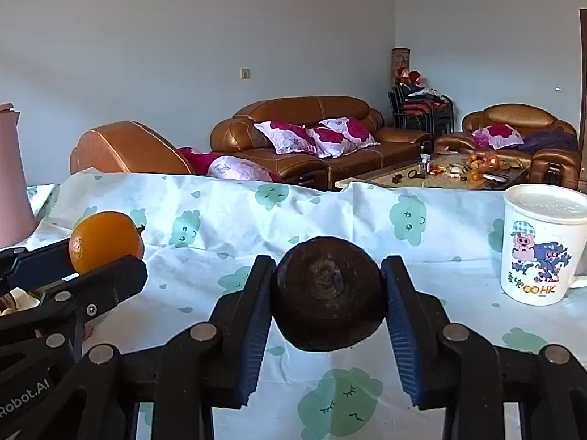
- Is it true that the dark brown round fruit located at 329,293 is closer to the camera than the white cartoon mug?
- yes
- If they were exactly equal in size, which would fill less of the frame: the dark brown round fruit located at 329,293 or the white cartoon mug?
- the white cartoon mug
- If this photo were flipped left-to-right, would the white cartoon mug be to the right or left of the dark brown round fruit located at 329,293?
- left
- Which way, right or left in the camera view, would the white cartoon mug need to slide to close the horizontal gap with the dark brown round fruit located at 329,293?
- left
